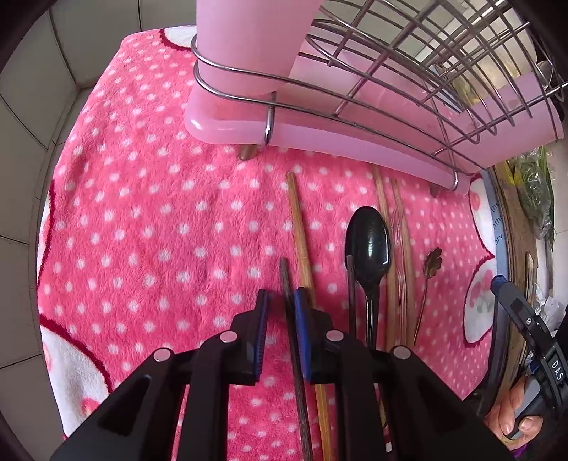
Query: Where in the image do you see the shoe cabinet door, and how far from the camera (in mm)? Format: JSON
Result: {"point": null, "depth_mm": null}
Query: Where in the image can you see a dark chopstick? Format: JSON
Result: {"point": [289, 319]}
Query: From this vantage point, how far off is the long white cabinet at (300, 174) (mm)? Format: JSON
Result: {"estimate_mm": null}
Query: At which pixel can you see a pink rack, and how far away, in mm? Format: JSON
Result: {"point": [319, 117], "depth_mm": 115}
